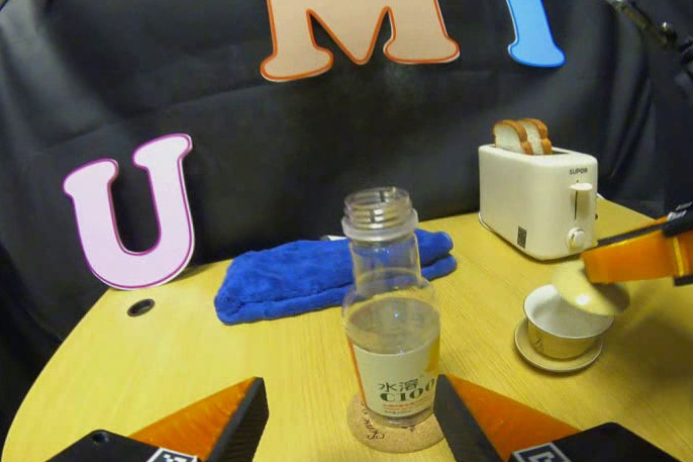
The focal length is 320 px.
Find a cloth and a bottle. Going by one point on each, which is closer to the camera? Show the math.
Cloth: pixel (293, 278), depth ≈ 44.3 cm
Bottle: pixel (387, 308), depth ≈ 16.2 cm
Comparison: 16.2 < 44.3
Closer to the camera: bottle
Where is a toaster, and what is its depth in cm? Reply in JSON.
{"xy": [535, 187], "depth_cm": 38.3}
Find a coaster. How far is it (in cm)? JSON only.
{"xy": [396, 440], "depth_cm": 20.2}
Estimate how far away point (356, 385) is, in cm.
28.0
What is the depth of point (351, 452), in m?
0.207
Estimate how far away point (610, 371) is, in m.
0.214
